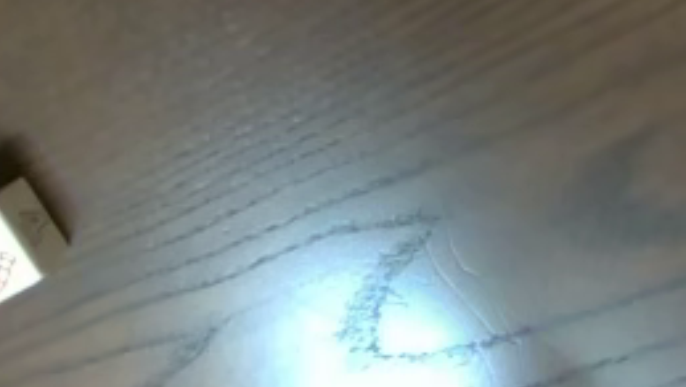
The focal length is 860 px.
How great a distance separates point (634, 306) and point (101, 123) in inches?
7.49

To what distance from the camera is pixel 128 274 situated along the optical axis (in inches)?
11.89

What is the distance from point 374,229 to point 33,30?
0.432ft

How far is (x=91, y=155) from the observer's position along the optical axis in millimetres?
289

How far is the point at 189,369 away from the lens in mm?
312

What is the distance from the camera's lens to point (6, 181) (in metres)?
0.293

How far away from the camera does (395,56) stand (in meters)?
0.276

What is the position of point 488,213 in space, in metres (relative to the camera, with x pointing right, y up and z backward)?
(0.048, -0.006, -0.290)

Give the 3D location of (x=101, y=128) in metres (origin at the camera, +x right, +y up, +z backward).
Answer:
(-0.082, 0.022, -0.286)

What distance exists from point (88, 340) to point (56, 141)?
0.246 feet

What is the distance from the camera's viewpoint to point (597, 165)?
284 mm

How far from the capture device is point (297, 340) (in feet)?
1.008

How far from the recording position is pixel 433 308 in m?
0.302

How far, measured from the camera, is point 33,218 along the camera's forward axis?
0.279 meters

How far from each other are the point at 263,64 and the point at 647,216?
5.32 inches

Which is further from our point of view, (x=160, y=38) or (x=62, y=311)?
(x=62, y=311)

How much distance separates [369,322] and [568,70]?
0.108 meters

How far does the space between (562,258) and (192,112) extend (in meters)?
0.133

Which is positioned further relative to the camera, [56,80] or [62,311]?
[62,311]

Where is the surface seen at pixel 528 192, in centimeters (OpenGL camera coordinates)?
(6.0, 0.1, -28.8)
